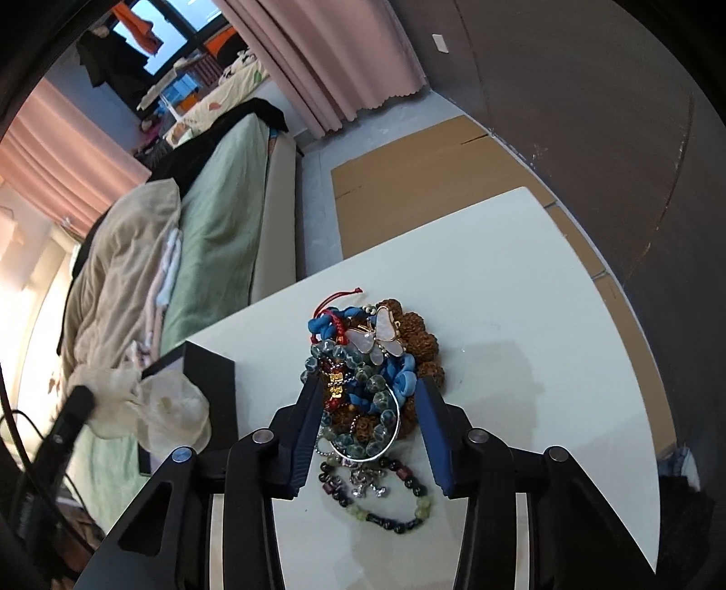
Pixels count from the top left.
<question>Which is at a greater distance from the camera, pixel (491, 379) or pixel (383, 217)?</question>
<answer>pixel (383, 217)</answer>
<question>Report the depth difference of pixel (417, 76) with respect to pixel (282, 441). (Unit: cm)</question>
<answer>98.4</answer>
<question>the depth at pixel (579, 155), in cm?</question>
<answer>42.4</answer>
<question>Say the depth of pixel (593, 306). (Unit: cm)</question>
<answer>12.9</answer>
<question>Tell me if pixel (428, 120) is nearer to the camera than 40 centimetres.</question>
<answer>no</answer>
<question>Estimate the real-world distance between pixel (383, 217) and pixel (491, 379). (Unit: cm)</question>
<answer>81.3</answer>
